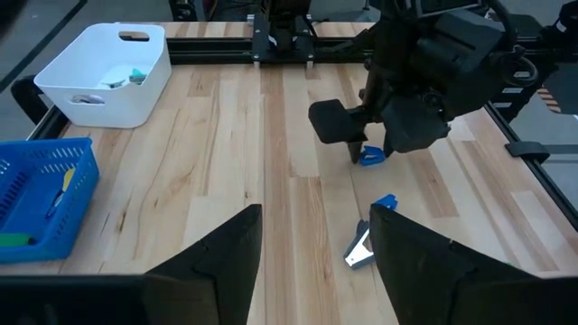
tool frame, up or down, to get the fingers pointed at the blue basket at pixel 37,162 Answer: Down.
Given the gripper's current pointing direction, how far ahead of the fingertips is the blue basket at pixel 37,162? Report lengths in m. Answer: 0.265 m.
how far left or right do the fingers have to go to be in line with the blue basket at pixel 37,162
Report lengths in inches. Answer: 13.7 in left.
